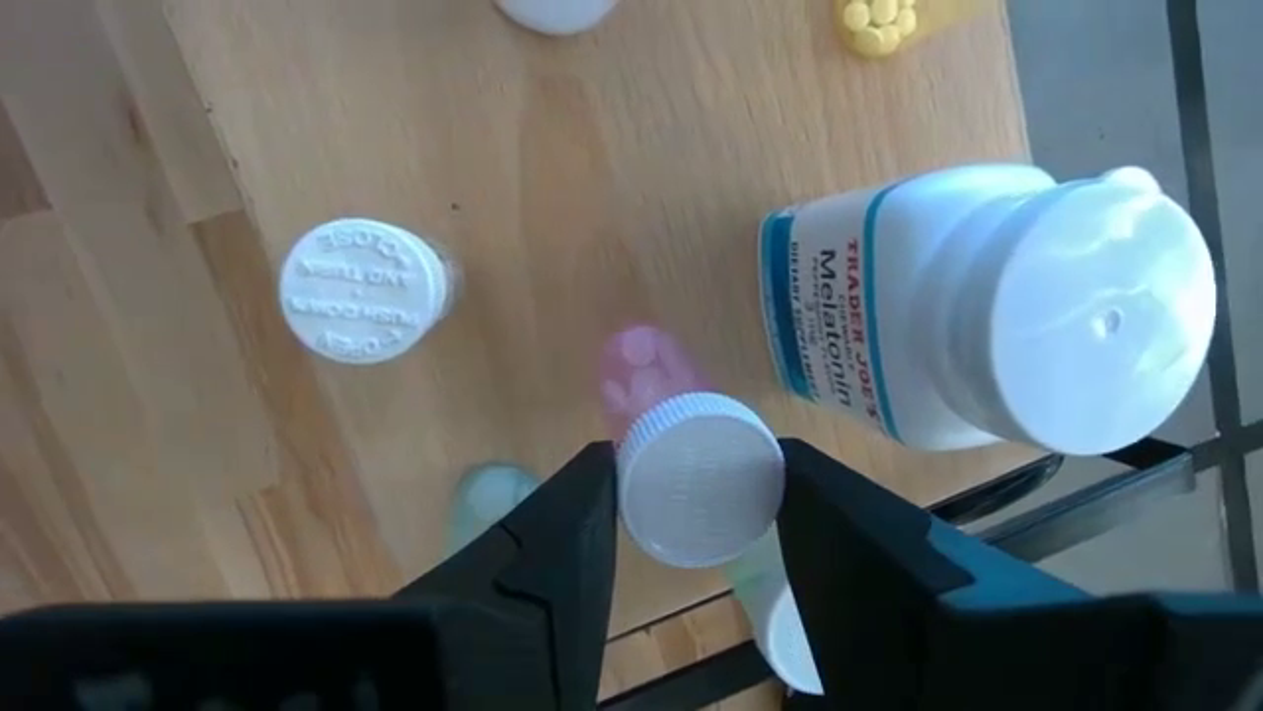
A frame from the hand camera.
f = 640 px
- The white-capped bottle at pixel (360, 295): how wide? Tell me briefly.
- 1.9cm wide.
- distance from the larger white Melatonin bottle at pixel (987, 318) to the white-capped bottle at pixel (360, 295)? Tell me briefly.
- Close to 8.1cm.
